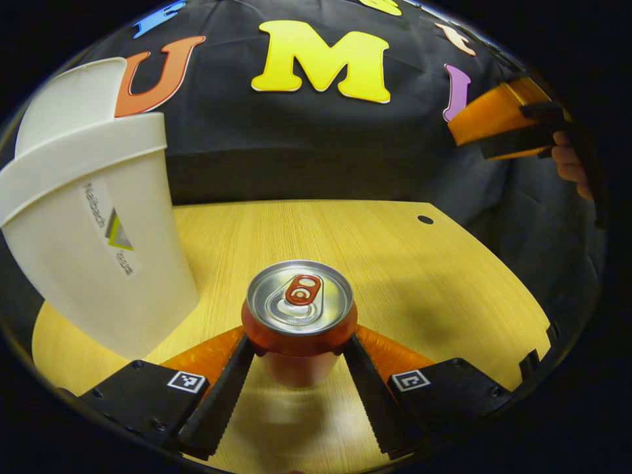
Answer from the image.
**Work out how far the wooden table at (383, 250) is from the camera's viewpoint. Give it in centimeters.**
43.4 centimeters

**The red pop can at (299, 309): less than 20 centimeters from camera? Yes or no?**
Yes

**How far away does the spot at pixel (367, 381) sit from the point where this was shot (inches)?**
3.0 inches

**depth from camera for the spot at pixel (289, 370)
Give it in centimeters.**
10.7 centimeters

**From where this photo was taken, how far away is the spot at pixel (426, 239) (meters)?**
0.488 meters

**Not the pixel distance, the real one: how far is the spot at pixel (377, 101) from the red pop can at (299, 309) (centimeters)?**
54.2 centimeters

